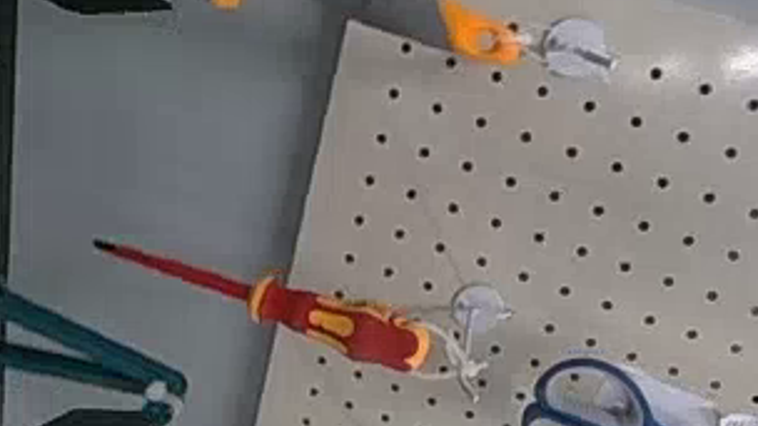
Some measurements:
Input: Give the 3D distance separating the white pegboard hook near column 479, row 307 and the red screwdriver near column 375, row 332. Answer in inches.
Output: Approximately 4.0 inches
